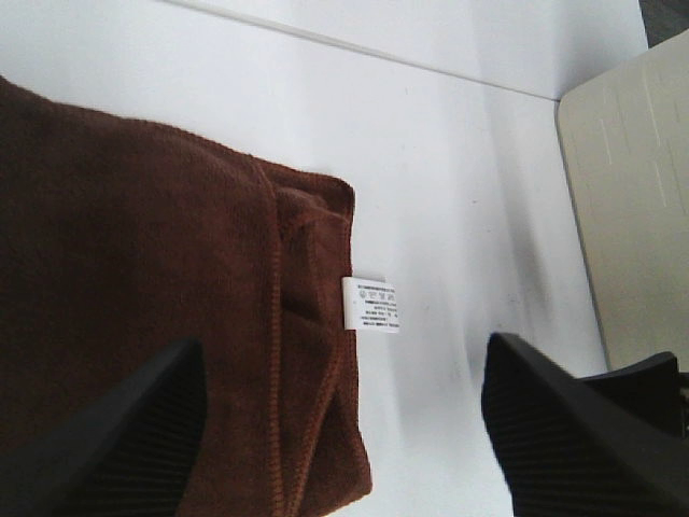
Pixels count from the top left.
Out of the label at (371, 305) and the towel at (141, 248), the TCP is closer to the towel.
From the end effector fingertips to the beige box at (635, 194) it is 32.7 centimetres.
